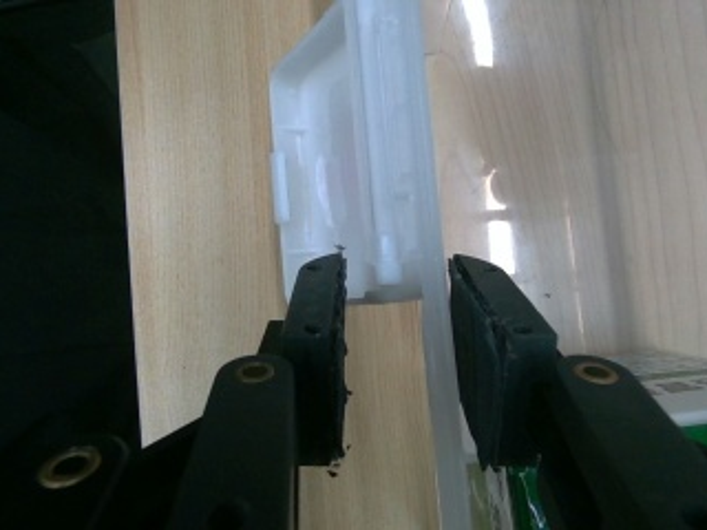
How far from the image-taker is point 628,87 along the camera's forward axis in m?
0.180

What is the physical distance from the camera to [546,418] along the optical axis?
0.071 m

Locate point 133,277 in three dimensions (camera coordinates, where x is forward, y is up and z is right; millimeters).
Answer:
(185, -5, -85)

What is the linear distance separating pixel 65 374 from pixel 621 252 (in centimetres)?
24.2

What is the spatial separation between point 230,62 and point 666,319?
191 mm

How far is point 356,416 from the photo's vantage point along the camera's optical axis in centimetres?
17.8

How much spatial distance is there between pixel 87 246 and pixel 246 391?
0.653ft

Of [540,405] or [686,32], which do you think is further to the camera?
[686,32]

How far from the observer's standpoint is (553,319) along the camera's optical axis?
17.5cm

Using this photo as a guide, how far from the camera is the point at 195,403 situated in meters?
0.181

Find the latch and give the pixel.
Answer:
[281,188]

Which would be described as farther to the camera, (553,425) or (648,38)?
(648,38)

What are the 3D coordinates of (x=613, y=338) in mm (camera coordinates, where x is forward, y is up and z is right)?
(174, -27, 95)

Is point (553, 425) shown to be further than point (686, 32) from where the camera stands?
No

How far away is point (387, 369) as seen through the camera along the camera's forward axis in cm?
17.8

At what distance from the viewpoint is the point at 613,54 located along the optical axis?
0.181m

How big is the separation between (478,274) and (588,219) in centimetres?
10.7

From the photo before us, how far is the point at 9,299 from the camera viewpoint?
220 mm
